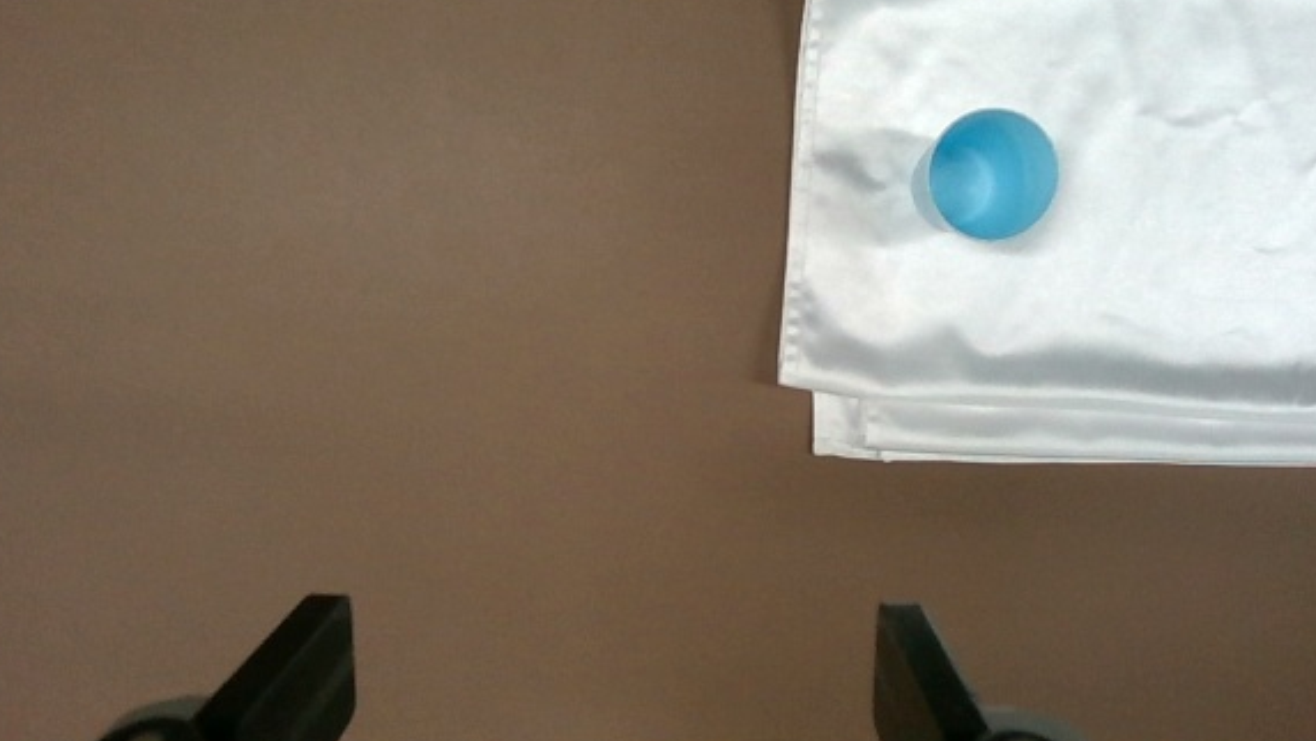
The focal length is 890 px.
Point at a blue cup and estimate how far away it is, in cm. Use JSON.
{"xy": [995, 164], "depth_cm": 54.5}
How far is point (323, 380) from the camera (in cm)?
61.3
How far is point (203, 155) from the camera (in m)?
0.61
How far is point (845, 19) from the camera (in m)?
0.58
